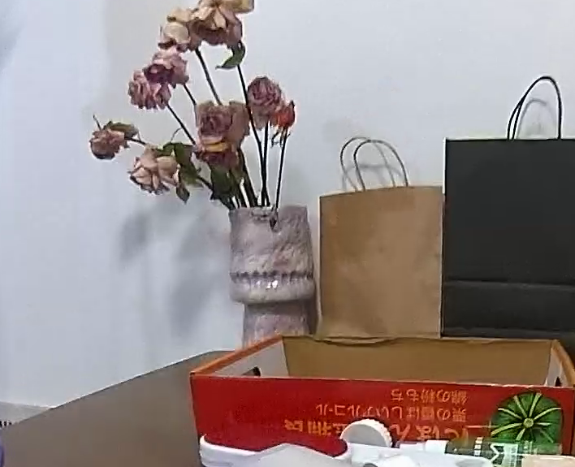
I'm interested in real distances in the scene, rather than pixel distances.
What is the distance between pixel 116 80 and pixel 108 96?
37mm

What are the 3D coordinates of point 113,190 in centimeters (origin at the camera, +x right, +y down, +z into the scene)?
(-35.8, -10.2, 122.6)

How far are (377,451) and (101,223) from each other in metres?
0.948

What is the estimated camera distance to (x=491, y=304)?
78.2cm

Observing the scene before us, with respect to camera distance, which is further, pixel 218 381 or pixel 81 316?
pixel 81 316

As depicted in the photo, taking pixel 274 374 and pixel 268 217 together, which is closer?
pixel 274 374

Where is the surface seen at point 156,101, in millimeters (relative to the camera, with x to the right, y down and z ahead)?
(-212, -223, 960)

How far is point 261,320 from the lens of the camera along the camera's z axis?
0.941 metres

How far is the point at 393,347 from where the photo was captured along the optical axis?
697 millimetres

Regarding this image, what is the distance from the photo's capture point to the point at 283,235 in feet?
3.045

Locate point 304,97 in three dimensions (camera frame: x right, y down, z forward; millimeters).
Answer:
(24, -237, 1034)

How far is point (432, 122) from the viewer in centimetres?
93.6

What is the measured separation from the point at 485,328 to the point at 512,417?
367mm

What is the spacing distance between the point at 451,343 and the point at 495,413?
0.241 metres

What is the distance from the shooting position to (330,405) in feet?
1.586

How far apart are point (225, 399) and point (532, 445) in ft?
0.870

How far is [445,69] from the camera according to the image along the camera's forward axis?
36.50 inches

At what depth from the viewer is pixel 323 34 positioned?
1018mm

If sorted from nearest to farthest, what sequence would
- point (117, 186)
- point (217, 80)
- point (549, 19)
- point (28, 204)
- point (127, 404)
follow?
point (127, 404) → point (549, 19) → point (217, 80) → point (117, 186) → point (28, 204)

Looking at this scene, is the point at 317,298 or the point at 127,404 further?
the point at 317,298

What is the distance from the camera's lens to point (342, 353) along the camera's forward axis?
719 millimetres

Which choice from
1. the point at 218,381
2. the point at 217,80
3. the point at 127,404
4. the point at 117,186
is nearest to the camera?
the point at 218,381

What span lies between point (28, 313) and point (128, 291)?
33.3 cm
